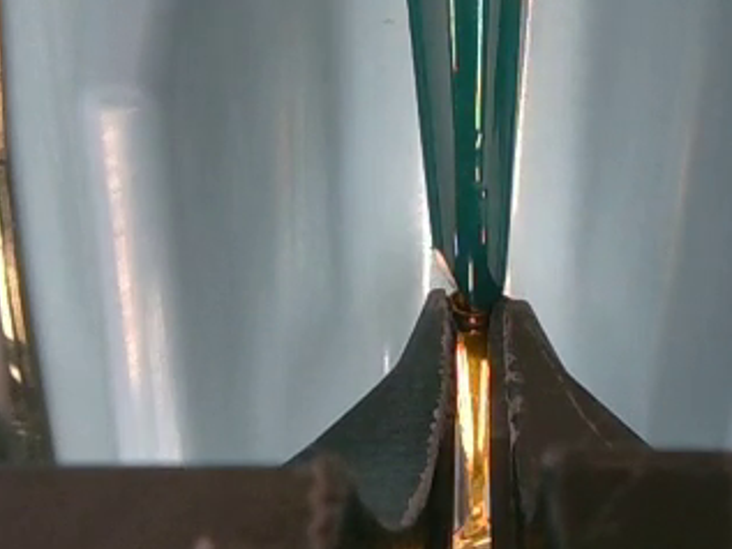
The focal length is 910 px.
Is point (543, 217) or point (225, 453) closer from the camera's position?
point (225, 453)

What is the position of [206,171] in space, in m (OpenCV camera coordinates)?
(-0.030, -0.020, 0.180)

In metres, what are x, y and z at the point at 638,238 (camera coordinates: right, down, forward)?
(0.069, -0.009, 0.222)

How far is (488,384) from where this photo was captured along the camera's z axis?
0.347ft

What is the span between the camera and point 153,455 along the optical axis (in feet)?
0.599

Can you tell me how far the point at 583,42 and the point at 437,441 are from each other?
0.140 metres

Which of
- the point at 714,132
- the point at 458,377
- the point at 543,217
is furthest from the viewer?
the point at 543,217

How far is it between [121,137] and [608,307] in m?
0.132

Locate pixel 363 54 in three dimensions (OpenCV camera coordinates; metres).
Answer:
(0.000, -0.049, 0.202)

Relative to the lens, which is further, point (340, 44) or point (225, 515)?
point (340, 44)

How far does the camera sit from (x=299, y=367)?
0.240 m

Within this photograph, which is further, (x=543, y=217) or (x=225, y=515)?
(x=543, y=217)

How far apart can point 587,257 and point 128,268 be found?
0.114m

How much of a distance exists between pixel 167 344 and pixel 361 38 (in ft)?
0.255

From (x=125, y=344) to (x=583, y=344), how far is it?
12.0 cm

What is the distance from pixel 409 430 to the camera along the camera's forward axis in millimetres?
91

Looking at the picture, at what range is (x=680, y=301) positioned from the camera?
223 millimetres

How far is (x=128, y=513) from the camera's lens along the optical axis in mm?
35

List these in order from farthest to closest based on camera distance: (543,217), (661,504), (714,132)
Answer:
(543,217) → (714,132) → (661,504)

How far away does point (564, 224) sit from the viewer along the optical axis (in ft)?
0.737

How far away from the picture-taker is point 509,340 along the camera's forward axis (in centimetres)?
12.0

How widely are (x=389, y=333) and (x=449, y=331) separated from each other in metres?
0.117

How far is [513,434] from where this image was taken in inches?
3.44
